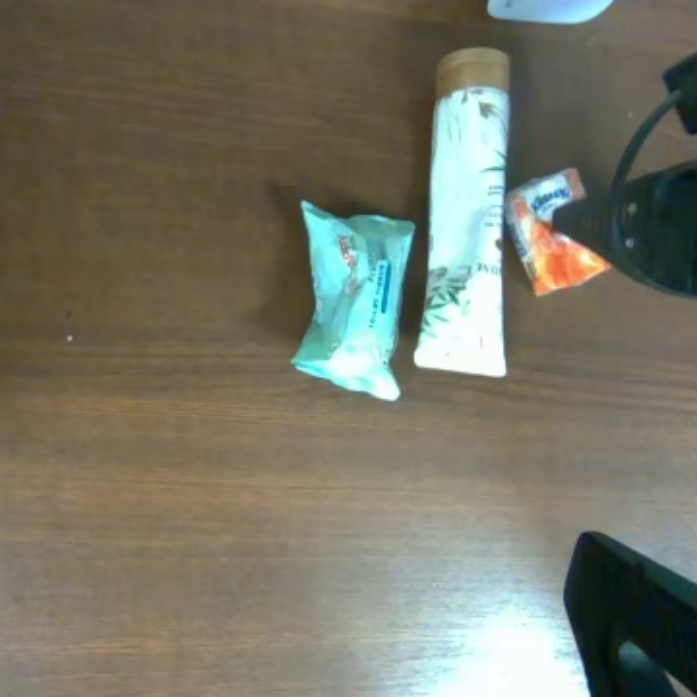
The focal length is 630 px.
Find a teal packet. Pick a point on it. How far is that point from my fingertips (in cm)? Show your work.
Where the fingertips would meet: at (256, 572), depth ≈ 9.5 cm
Teal packet: at (361, 244), depth ≈ 40.0 cm
Forward = object depth - fingertip depth = 40.0 - 9.5 = 30.5 cm
Right of the fingertips ≈ 6.3 cm
Down from the fingertips ≈ -10.1 cm
Distance = √(forward² + right² + down²) = √(30.5² + 6.3² + (-10.1)²) = 32.7 cm
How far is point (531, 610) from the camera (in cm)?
44.9
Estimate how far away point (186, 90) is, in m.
0.43
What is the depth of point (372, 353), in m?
0.40
